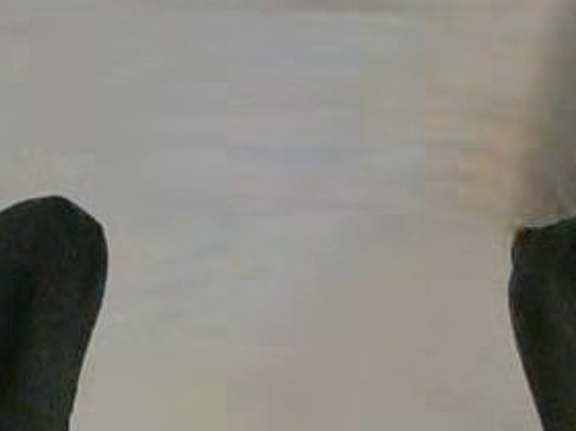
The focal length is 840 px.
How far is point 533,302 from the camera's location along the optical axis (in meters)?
0.10

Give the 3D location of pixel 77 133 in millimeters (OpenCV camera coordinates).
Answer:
(-130, -51, 506)

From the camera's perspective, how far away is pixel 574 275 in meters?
0.09

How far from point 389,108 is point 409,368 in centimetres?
17.4

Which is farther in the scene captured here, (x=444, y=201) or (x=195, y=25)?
(x=195, y=25)

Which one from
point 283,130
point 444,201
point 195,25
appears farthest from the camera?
point 195,25

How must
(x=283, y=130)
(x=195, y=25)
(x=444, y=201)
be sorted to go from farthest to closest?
(x=195, y=25), (x=283, y=130), (x=444, y=201)

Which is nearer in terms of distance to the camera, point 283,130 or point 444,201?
point 444,201

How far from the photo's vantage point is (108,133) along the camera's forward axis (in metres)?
0.50

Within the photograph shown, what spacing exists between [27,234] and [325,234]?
0.31 meters

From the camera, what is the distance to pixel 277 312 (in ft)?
1.19

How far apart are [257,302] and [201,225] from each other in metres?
0.06

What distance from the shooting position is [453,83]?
462 millimetres

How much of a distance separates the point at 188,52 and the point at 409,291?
0.881 feet

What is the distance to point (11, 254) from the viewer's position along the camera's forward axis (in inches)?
3.28

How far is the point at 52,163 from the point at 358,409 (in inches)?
10.09

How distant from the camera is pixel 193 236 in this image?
0.41 meters

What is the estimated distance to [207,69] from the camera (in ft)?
1.74

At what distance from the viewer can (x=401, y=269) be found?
36.7 centimetres

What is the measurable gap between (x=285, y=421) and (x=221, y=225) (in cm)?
12.1

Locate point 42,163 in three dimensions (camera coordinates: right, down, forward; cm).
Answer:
(-14.6, -3.1, 48.8)

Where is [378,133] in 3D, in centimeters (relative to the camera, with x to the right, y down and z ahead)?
(4.7, -4.3, 44.2)
